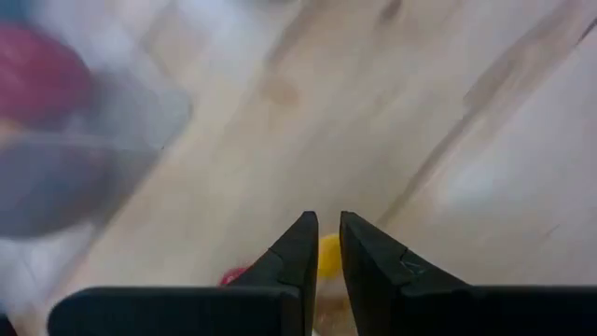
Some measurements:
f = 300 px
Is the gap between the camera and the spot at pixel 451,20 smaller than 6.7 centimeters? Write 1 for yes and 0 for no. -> 0
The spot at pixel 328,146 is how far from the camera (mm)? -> 174 millimeters
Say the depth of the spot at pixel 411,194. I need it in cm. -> 15.7 centimeters
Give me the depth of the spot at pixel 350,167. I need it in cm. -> 16.9 centimeters
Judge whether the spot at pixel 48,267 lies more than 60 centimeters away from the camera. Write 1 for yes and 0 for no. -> 0
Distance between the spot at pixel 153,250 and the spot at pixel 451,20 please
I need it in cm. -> 23.4 centimeters
